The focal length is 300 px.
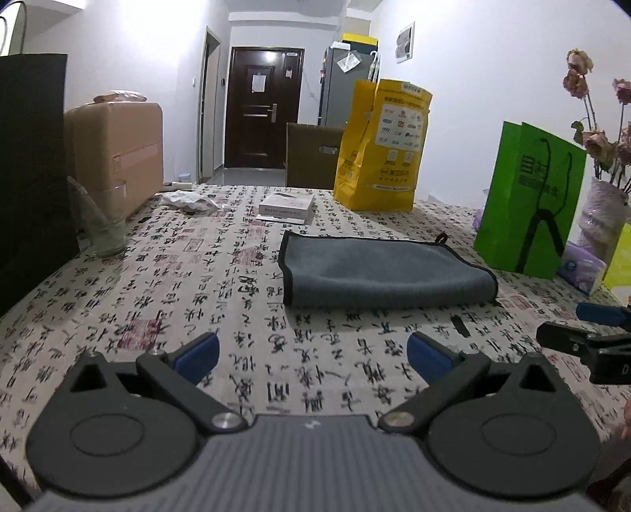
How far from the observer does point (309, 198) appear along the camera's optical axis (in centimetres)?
63.4

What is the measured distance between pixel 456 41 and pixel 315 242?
1.66 meters

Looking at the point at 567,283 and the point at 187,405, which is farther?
the point at 567,283

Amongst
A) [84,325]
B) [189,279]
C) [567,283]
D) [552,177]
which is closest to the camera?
[84,325]

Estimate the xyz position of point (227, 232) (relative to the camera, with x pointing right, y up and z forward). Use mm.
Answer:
(-146, 50, 480)

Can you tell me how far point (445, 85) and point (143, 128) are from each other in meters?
1.66

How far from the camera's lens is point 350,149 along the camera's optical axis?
25.47 inches

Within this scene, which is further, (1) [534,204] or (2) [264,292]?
(1) [534,204]

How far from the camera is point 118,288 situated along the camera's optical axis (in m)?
0.30

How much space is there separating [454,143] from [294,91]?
345.8 centimetres

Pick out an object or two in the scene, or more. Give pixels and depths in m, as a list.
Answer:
- towel (378, 271): 0.362 m

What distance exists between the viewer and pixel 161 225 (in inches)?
18.89

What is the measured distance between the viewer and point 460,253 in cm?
50.3

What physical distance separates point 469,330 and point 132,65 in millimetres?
3192

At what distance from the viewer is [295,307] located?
0.32 m

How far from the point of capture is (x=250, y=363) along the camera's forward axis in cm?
24.0

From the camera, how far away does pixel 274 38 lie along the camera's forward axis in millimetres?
3610

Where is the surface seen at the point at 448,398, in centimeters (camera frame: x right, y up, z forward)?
(3.5, -3.5, 6.5)
